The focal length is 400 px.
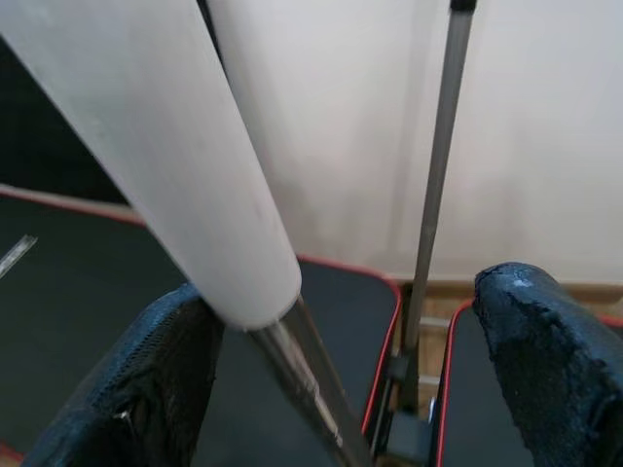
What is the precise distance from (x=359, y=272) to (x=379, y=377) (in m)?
0.114

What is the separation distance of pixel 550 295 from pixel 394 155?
1.898ft

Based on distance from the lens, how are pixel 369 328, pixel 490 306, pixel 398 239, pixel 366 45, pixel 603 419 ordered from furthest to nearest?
1. pixel 398 239
2. pixel 366 45
3. pixel 369 328
4. pixel 490 306
5. pixel 603 419

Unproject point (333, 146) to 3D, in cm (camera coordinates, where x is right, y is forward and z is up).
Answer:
(3.5, 63.4, 13.5)

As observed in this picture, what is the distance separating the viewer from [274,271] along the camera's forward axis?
0.267ft

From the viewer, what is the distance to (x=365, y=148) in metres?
0.629

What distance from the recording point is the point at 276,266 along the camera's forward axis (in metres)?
0.081

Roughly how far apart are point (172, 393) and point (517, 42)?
54.0 cm

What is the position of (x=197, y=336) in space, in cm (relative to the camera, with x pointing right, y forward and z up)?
(-2.3, 7.8, -2.1)

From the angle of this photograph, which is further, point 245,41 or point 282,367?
point 245,41

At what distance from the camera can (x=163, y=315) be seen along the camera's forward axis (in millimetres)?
75

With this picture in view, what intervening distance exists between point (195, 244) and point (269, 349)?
0.119 feet

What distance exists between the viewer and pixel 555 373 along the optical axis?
0.224ft

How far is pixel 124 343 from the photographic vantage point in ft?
0.227

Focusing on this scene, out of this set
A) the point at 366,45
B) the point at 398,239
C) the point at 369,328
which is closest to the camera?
the point at 369,328

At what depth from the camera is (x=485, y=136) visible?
57.5cm

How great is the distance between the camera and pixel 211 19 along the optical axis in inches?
19.41

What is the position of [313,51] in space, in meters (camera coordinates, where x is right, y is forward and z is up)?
(0.003, 0.511, 0.233)

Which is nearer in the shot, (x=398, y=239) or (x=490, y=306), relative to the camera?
(x=490, y=306)

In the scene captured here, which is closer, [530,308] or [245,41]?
[530,308]

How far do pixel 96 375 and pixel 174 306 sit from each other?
1.8 cm

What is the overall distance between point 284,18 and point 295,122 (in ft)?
0.504

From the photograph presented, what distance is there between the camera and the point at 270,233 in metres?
0.077
